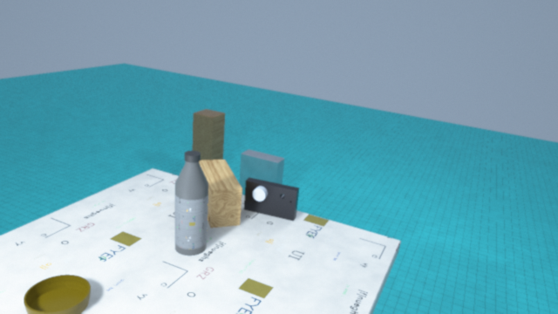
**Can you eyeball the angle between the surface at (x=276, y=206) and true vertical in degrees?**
0

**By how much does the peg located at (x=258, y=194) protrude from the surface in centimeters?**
1.5

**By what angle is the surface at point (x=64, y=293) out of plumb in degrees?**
90

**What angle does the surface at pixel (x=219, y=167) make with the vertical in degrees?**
90

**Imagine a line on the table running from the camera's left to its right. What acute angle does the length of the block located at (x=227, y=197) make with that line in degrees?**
71

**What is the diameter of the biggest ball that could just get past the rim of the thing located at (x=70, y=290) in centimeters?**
9.0

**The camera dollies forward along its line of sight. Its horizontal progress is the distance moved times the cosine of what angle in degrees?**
20

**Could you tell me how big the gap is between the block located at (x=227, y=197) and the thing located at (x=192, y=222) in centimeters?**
5.5

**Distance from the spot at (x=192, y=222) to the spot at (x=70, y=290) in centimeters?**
23.3

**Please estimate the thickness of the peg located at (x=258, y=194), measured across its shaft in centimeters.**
3.1

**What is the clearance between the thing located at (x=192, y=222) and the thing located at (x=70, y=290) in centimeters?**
18.3

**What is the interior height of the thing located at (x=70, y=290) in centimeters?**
2.3

